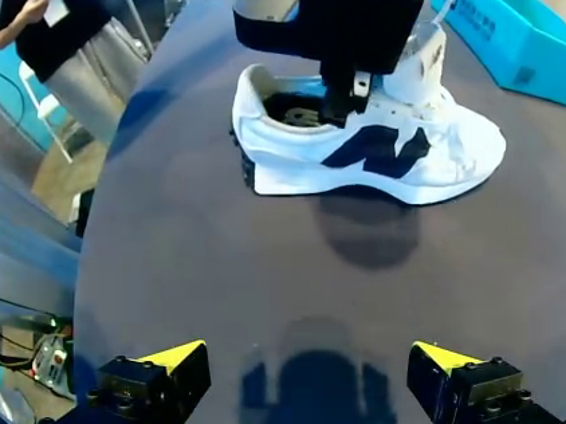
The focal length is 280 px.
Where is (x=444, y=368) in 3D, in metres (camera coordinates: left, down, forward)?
(-0.058, 0.055, 0.078)

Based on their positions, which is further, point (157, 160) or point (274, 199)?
point (157, 160)

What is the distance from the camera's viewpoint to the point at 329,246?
261mm

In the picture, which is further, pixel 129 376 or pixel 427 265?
pixel 427 265

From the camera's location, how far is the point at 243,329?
0.777ft

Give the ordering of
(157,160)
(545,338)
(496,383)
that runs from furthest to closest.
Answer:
(157,160) → (545,338) → (496,383)

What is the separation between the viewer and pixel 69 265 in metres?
0.530

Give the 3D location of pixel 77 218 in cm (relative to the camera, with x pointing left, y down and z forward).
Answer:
(77.3, -0.3, 85.4)

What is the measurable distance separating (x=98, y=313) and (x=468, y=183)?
0.430m

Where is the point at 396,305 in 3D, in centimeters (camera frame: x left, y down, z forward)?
(-10.1, 8.2, 22.8)

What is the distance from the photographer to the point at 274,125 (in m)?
0.222

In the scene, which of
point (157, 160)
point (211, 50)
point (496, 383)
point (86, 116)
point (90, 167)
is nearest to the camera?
point (496, 383)

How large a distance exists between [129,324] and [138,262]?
0.068 meters

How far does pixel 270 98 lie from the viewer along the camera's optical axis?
0.816 ft

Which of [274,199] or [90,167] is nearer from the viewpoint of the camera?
[274,199]

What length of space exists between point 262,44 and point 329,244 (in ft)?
0.598

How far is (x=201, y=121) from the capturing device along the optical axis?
0.363 metres

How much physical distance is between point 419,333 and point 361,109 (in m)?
0.193

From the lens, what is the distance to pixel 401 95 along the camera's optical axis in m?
0.196

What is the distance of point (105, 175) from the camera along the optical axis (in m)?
0.351

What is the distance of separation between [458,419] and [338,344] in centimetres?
16.8

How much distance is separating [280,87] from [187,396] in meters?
0.248

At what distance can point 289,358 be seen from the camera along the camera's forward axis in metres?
0.220
